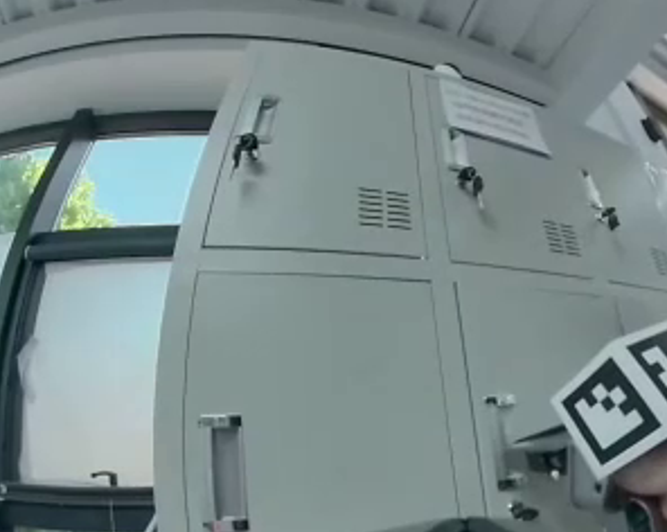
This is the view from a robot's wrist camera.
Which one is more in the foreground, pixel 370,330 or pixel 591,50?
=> pixel 370,330
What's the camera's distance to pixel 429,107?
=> approximately 574 mm
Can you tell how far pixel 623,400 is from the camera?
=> approximately 129 mm
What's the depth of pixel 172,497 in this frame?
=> approximately 269 mm
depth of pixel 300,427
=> approximately 306 mm
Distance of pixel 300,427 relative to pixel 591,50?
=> approximately 1827 mm
